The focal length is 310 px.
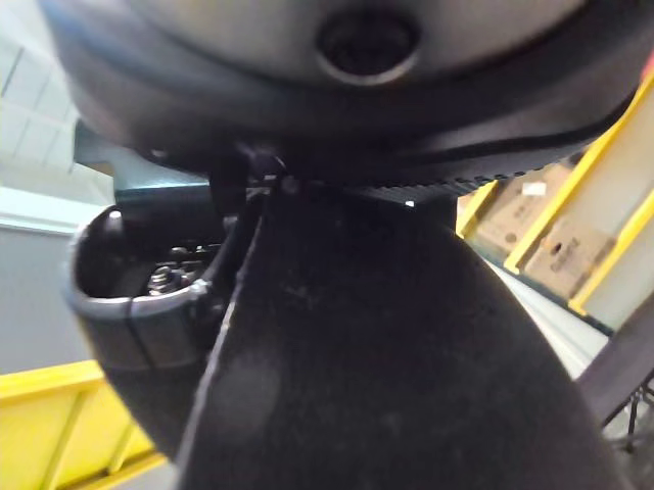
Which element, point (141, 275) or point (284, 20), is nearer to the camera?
point (284, 20)

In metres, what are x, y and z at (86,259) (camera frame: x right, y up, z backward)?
(-0.056, -0.002, -0.070)

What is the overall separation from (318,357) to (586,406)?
50 millimetres

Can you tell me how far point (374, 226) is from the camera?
7.4 cm

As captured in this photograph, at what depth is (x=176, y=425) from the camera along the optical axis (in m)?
0.064

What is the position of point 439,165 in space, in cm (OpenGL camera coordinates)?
(2.2, 1.8, -6.4)

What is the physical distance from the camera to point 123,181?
2.80 inches

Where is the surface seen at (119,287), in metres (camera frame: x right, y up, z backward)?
(-0.050, -0.008, -0.072)

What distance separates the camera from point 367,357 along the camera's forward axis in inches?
2.08

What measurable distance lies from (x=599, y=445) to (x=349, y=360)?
4.5 cm

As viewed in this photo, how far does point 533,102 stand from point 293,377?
2.39 inches

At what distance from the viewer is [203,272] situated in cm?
6.6

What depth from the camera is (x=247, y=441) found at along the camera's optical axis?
1.61 inches

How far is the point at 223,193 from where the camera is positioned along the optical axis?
7.1 cm

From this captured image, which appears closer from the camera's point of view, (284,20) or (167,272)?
(284,20)

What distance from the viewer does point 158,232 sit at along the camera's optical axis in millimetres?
73

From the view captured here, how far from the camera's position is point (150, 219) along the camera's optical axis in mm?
72

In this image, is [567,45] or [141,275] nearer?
[567,45]

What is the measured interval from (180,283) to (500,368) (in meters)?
0.066

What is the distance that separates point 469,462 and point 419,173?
53mm

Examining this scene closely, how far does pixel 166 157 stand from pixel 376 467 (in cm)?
6.7
